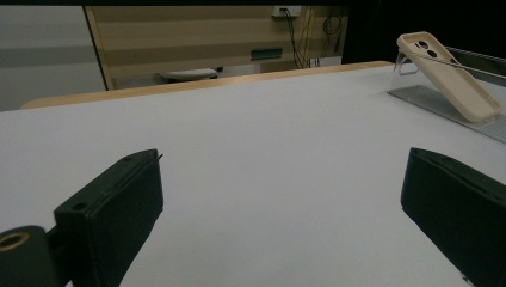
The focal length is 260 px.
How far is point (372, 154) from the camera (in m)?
0.28
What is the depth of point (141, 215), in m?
0.08
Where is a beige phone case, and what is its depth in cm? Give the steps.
Location: (469, 98)
Edges: (406, 33), (489, 117)
Span in pixels = sqrt((489 - 406)^2 + (117 - 33)^2) = 118 px
Physical span ≈ 17.2 cm
Depth = focal length * physical span / span in pixels = 260 * 17.2 / 118 = 37.9 cm
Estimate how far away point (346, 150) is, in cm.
28.8
